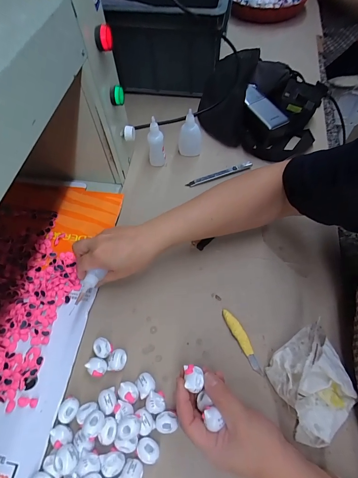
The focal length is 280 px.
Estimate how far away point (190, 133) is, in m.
0.507
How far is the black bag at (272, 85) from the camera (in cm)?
59.7
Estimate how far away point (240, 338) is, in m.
0.360
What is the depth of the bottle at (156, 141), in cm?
50.7
